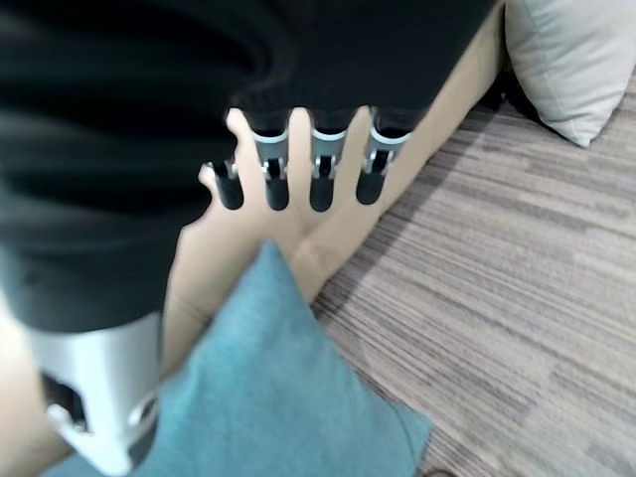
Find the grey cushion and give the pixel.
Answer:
[570,61]

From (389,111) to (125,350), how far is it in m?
0.10

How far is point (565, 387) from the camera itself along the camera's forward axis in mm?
452

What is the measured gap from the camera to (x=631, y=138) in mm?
630

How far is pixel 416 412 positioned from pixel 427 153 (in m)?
0.52

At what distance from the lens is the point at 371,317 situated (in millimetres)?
609

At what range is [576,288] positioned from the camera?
0.52 metres

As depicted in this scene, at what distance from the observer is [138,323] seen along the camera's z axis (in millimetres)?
89

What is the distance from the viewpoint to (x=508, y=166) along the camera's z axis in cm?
69.8

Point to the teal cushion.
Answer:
(267, 397)

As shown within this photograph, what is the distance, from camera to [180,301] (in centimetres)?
39.0

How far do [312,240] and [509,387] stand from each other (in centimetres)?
37.4

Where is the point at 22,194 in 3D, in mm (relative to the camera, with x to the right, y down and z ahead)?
(-50, -11, 56)

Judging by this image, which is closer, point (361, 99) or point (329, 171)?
point (361, 99)

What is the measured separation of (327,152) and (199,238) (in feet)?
0.86

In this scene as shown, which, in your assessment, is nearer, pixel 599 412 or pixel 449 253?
pixel 599 412

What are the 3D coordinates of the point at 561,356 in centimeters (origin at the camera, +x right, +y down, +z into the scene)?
(39.1, 15.5, 47.4)

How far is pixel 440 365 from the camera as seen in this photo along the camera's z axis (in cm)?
52.4
